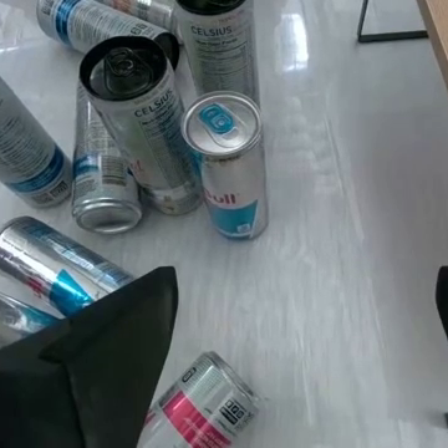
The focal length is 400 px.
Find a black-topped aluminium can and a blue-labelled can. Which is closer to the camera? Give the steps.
Black-topped aluminium can: pixel (125, 69), depth ~ 25.1 cm
Blue-labelled can: pixel (69, 275), depth ~ 30.1 cm
Compare the depths: 25.1 < 30.1
Closer to the camera: black-topped aluminium can
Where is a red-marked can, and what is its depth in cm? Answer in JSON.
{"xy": [202, 415], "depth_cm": 25.0}
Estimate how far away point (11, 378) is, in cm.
4.7
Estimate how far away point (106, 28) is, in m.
0.411
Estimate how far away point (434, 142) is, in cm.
40.9
